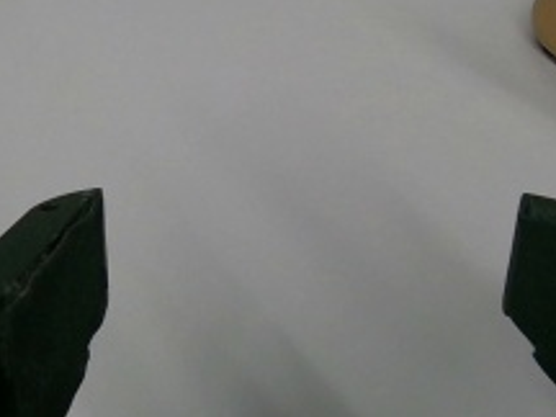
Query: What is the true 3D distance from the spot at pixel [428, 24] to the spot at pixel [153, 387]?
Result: 17.7 centimetres
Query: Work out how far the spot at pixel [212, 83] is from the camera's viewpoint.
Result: 21.0 centimetres
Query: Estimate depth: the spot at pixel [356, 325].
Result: 15.7 centimetres
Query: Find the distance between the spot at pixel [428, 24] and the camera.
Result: 23.1 centimetres
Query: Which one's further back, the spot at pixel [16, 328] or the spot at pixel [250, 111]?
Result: The spot at pixel [250, 111]
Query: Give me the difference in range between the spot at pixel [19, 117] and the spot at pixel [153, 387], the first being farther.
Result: 5.3 centimetres
